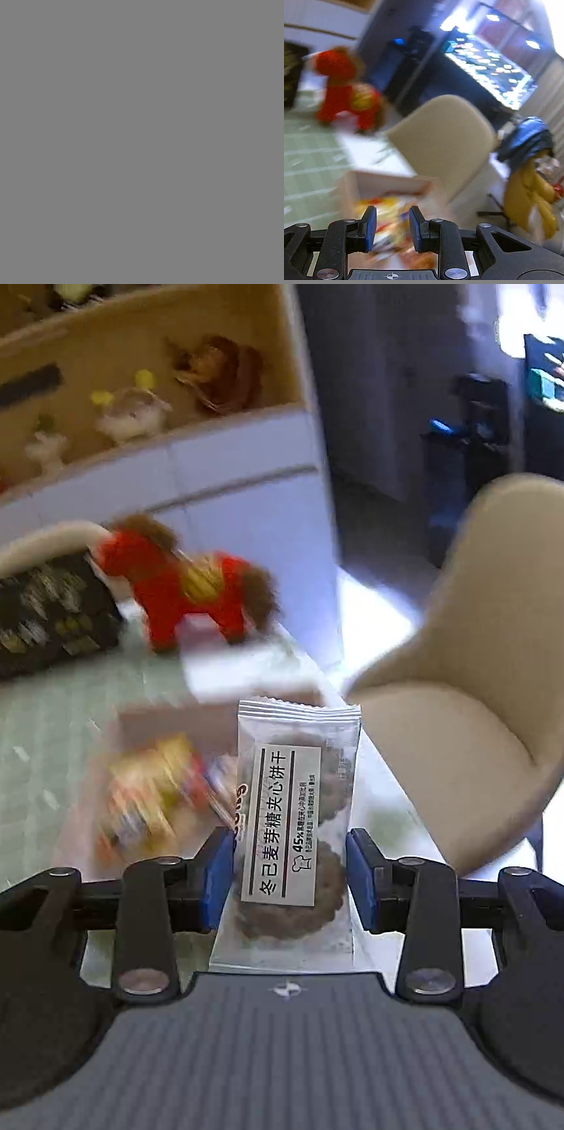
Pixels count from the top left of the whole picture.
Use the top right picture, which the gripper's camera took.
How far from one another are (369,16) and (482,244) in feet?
4.752

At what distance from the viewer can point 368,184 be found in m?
0.365

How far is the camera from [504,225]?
7.017ft

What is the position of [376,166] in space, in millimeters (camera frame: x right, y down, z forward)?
(-105, 60, 474)

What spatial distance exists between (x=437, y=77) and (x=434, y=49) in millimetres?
310

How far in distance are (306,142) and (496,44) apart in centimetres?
301.3

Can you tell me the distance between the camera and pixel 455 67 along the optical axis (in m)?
2.134

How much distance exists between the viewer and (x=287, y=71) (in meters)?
0.388

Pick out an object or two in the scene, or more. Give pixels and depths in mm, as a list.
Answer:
- pale snack box [387, 180]: 384 mm
- red plush horse [347, 91]: 464 mm

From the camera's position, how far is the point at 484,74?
2.022 meters

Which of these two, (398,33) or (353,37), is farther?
(398,33)

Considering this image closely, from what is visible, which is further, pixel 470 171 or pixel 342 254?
pixel 470 171

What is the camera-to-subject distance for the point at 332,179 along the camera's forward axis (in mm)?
374

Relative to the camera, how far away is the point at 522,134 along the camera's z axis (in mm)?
1697

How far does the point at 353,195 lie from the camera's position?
1.004ft

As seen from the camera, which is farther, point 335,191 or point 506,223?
point 506,223

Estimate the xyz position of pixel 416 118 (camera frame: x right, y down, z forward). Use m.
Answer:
(-0.033, -0.101, 1.011)

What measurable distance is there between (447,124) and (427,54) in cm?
159.0
